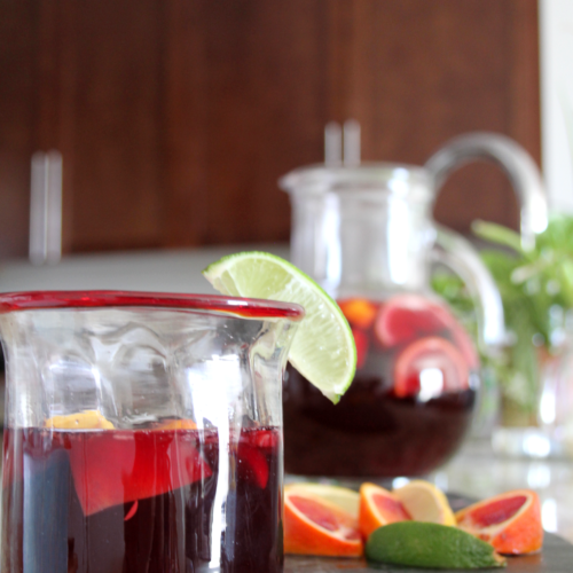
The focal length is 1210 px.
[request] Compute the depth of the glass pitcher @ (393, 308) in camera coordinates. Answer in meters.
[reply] 0.808 m
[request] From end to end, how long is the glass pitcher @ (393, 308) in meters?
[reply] 0.230 m
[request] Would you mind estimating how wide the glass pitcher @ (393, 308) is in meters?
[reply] 0.150 m
